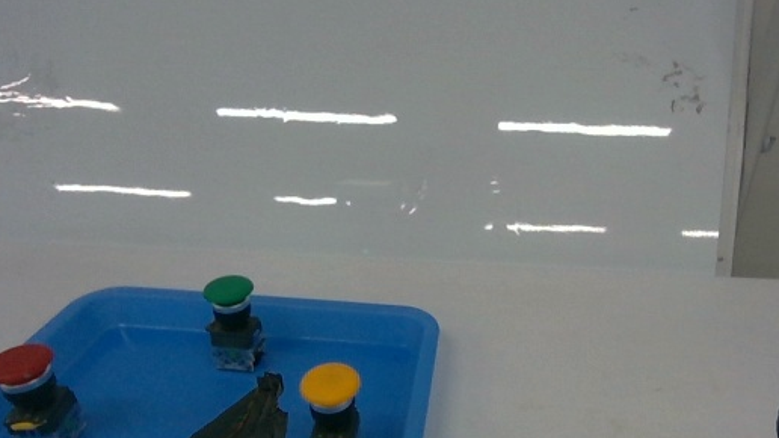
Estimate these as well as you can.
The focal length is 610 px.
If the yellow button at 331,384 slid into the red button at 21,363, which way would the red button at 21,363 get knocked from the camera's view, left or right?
left
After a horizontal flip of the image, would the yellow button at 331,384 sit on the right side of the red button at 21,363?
no
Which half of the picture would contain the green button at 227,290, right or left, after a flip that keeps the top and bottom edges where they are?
right
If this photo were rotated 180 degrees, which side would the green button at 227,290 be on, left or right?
right
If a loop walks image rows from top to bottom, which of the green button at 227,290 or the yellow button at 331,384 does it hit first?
the green button
